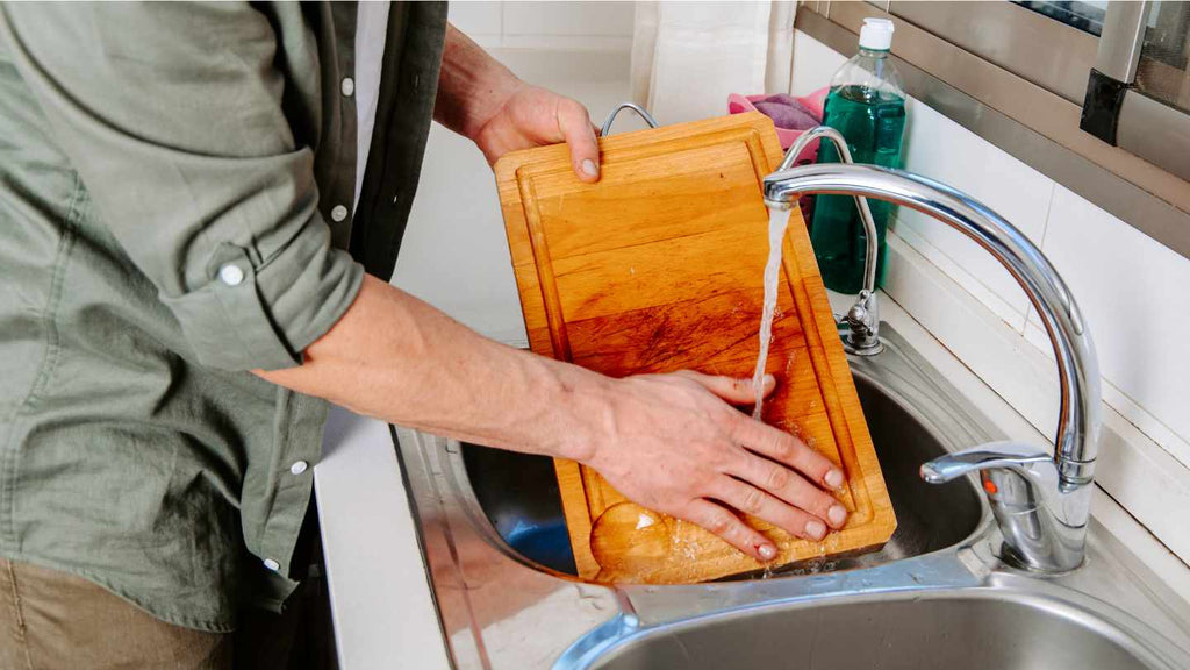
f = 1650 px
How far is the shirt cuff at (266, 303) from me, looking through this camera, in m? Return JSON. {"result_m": 0.97}
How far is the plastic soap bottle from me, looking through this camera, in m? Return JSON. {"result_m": 1.42}
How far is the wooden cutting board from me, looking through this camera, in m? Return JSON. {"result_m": 1.21}
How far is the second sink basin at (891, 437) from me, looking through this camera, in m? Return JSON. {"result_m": 1.34}
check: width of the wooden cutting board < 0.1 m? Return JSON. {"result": false}
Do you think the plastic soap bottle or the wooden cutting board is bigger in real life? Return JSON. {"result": "wooden cutting board"}
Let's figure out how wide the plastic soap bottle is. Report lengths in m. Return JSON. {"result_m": 0.07}
